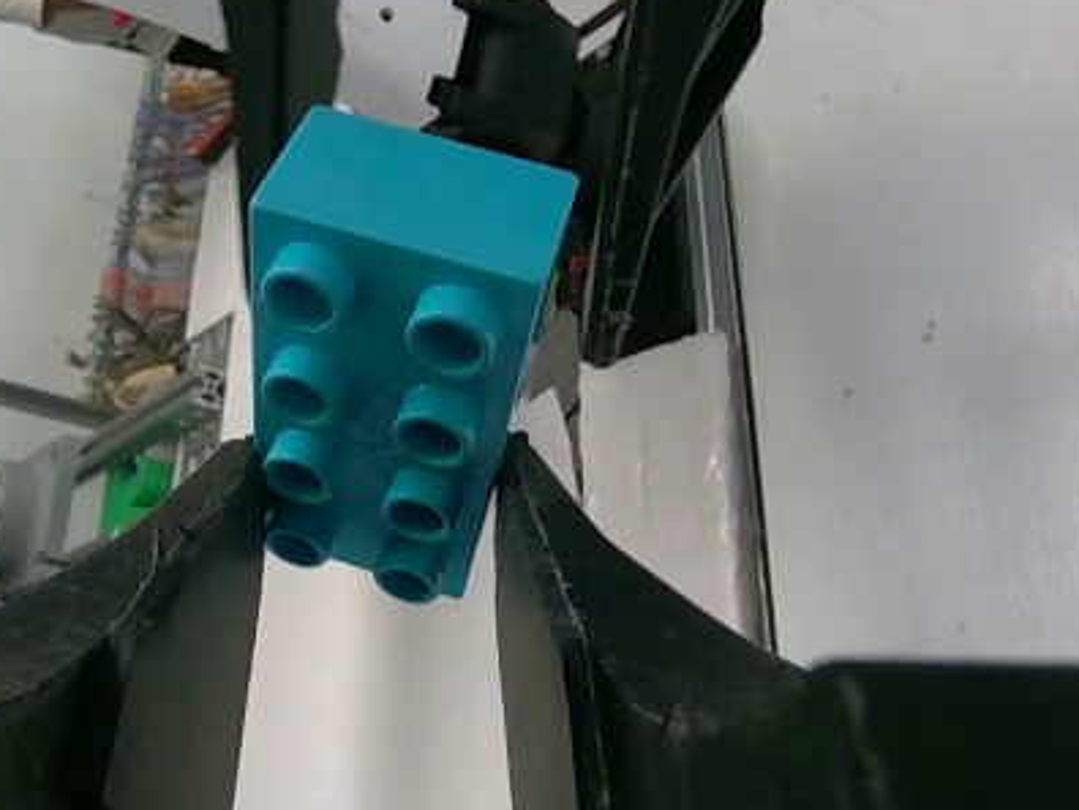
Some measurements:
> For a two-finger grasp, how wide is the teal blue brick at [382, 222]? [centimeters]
About 3.1 centimeters, judging by the image.
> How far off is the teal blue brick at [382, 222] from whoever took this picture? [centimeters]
It's about 10.9 centimeters away.
